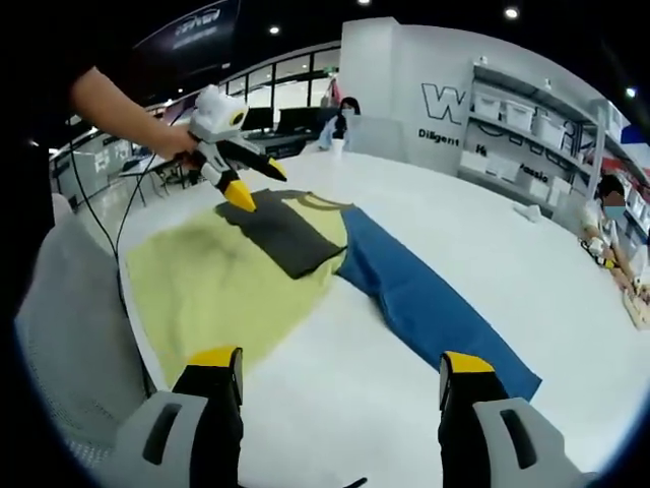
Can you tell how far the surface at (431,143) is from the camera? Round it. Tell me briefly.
Around 219 centimeters.

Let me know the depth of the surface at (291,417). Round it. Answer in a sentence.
I'd say 13 centimeters.

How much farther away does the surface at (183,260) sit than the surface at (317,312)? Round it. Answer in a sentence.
I'd say 5 centimeters.

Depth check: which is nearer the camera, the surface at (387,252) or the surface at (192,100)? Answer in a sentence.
I'd say the surface at (387,252).

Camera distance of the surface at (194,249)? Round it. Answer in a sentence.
The depth is 30 centimeters.

